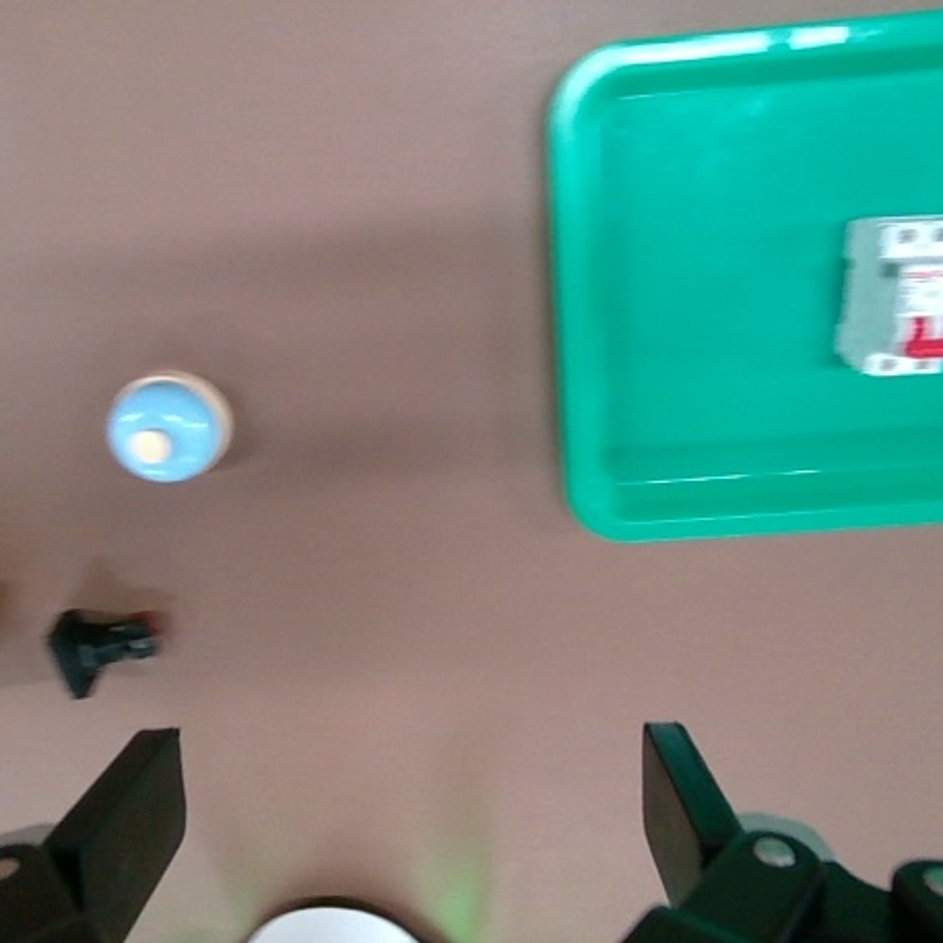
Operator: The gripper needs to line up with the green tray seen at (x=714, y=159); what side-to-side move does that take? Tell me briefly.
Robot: Close to 14.3 centimeters to the right.
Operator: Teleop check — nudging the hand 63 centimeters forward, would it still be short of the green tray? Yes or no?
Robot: No.
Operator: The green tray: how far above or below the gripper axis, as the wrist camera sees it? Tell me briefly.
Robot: Nudge it 18.0 centimeters up.
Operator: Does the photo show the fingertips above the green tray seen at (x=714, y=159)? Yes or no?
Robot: No.
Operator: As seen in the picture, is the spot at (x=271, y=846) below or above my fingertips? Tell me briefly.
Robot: The spot at (x=271, y=846) appears below the fingertips in the picture.
